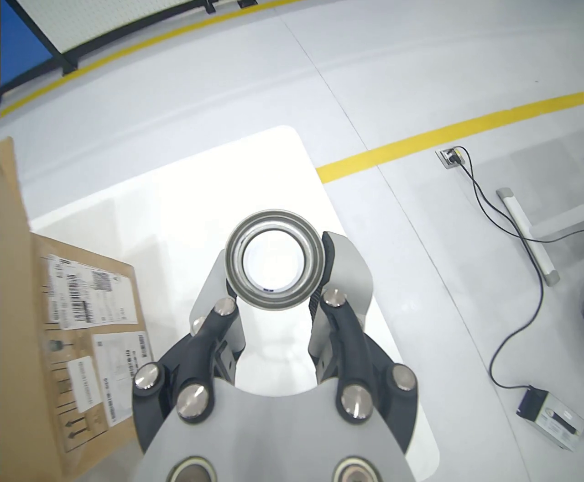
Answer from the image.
How far away does the surface at 367,165 sit from the point where this was shot (mm)?
~1070 millimetres
Please verify whether the lens is less than 150 millimetres from the surface at 226,303. (yes/no)
yes
Under 740 millimetres from the camera, the surface at 486,123? (yes/no)
no
Relative to the surface at 94,224, how far back does the surface at 171,45 sit (mm)?
~1114 millimetres
How far away from the viewer does the surface at 218,271 sit (mm)?
~103 millimetres
What's the depth of the surface at 436,248 in this frame (mm)?
~917 millimetres
What distance is there between the surface at 367,165 and the surface at 171,45 (mm)?
~1684 millimetres
